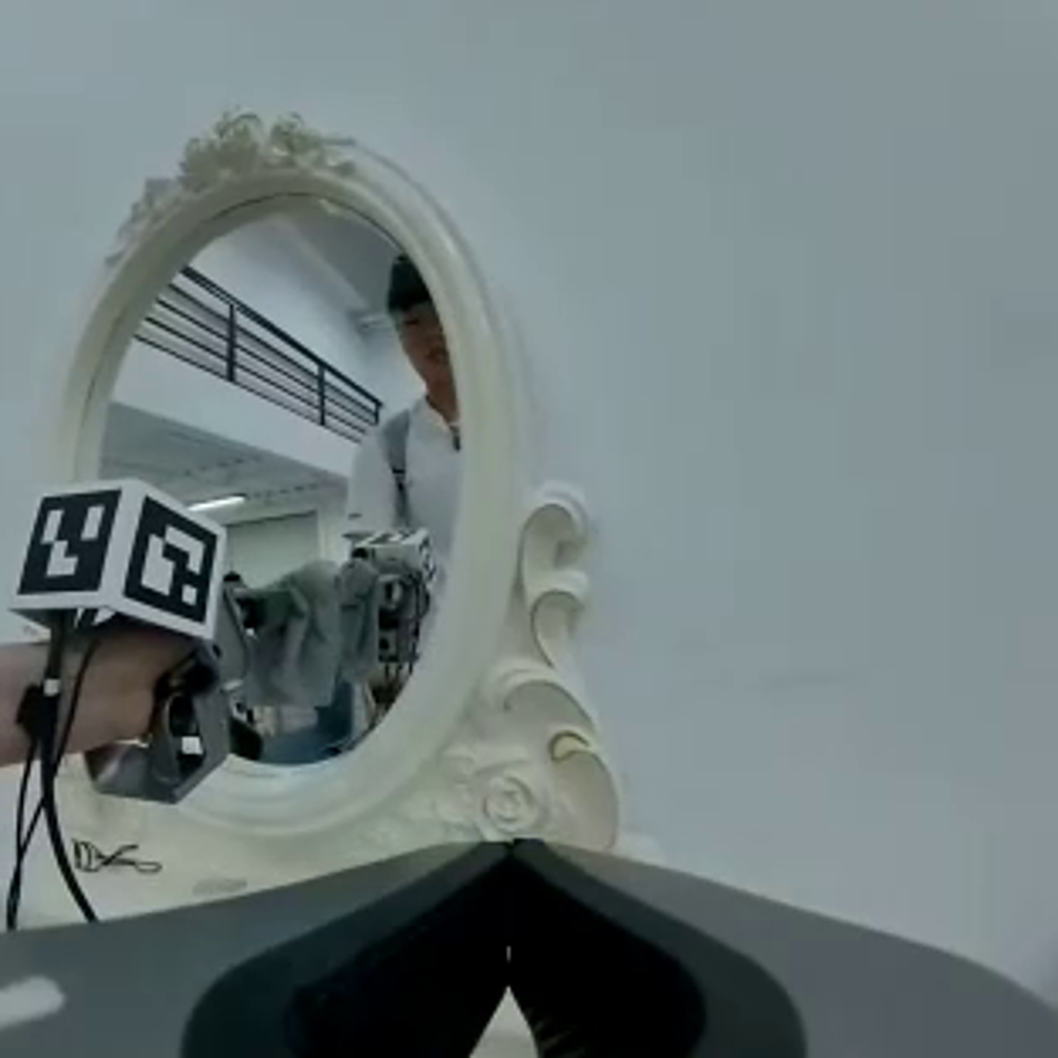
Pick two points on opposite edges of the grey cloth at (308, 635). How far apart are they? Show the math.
Real size: about 10.6 cm
Edges: (306, 703), (312, 561)
Size in the image = sqrt((312 - 306)^2 + (703 - 561)^2) = 142 px
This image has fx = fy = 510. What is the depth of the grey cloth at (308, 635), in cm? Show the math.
Depth = focal length * real size / size in the image = 510 * 10.6 / 142 = 38.1 cm
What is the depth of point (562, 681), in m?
0.379
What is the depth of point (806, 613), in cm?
36.1
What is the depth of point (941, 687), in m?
0.352
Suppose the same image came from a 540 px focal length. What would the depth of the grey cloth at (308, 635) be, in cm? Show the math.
Depth = focal length * real size / size in the image = 540 * 10.6 / 142 = 40.3 cm
